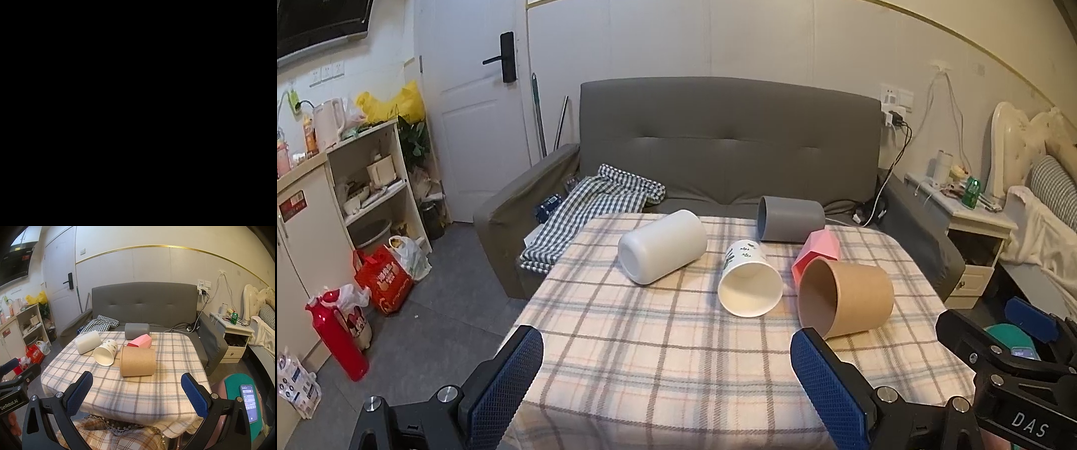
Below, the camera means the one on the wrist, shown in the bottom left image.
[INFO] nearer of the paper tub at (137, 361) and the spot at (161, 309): paper tub at (137, 361)
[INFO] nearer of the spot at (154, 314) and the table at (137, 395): table at (137, 395)
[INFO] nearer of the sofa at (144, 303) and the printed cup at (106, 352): printed cup
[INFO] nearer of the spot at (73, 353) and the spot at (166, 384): spot at (166, 384)
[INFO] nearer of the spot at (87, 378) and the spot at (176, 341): spot at (87, 378)
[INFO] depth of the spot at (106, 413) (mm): 207
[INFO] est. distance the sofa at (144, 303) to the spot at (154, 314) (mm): 147
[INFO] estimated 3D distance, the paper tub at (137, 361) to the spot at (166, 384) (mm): 105
